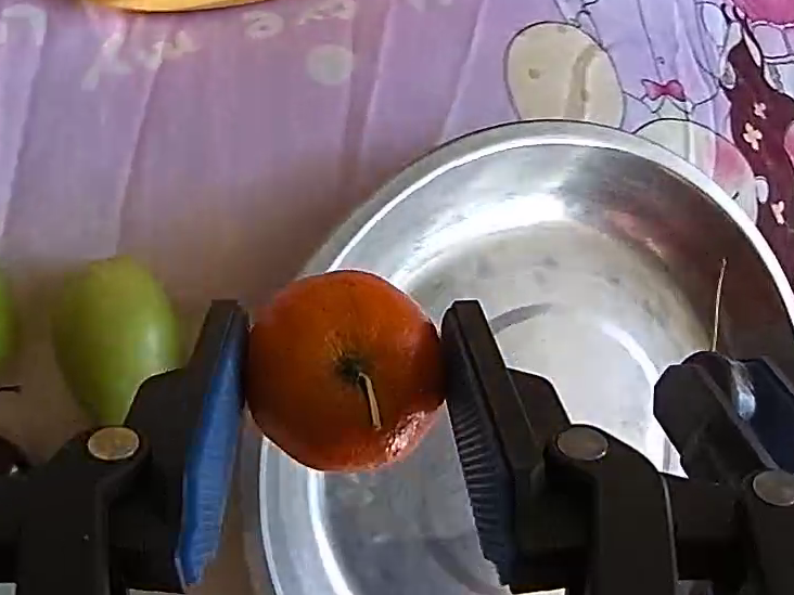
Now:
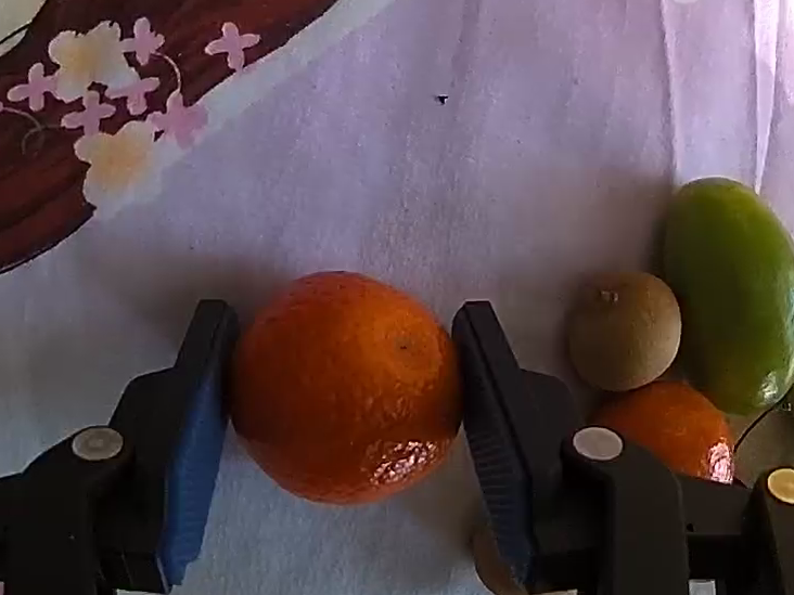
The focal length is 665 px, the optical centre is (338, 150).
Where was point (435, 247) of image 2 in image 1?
out of view
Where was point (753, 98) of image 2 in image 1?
out of view
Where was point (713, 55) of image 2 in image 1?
out of view
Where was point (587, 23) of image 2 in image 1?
out of view
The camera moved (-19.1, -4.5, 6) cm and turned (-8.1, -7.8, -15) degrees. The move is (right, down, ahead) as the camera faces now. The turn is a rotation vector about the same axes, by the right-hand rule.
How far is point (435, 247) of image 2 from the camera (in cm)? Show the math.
Match in image 1: out of view, so can't triangulate
Depth by eye: about 13.2 cm
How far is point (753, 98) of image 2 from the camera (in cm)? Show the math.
Match in image 1: out of view, so can't triangulate
Depth by eye: about 15.3 cm
